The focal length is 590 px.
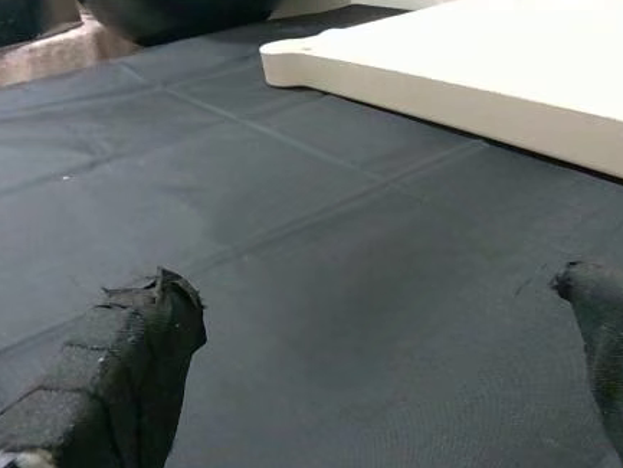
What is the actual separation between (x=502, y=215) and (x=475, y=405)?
0.151 meters

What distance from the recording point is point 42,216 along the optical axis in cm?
40.3

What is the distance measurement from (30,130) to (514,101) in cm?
44.3

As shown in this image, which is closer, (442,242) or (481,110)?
(442,242)

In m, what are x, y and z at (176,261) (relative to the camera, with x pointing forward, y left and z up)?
(0.333, 0.075, -0.015)

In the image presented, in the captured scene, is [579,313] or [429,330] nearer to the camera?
[579,313]

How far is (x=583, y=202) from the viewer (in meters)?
0.338

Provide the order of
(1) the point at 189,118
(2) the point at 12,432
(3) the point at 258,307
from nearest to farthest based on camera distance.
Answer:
(2) the point at 12,432 → (3) the point at 258,307 → (1) the point at 189,118

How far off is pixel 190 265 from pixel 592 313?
0.846 feet

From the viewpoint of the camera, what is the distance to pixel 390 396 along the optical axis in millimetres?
224

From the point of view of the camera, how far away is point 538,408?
210mm

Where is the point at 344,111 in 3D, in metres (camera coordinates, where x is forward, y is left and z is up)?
(0.531, -0.030, 0.109)

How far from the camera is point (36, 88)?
0.719m

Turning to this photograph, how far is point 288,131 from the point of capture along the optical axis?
0.500 m

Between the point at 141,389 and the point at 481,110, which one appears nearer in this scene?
the point at 141,389

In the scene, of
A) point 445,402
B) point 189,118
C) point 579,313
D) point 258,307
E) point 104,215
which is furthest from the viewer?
point 189,118

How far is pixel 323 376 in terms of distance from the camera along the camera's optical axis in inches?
9.39

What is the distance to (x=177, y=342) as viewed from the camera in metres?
0.094

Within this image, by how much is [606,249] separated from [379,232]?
0.120 meters

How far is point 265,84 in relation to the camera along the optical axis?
638 mm

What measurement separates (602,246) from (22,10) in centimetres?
109.5

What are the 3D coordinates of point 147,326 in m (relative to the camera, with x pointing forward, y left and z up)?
(0.085, 0.023, -0.013)

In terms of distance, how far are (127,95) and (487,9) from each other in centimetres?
42.7
